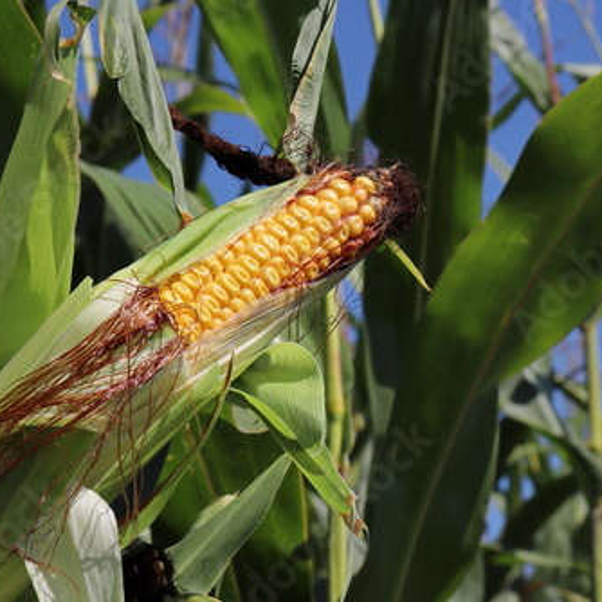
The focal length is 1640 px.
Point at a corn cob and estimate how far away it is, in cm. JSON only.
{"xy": [283, 249], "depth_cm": 80.6}
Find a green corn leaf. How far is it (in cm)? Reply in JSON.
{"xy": [298, 419], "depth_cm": 82.1}
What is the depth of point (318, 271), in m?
0.823
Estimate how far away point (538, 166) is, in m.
1.041
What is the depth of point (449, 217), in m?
1.182
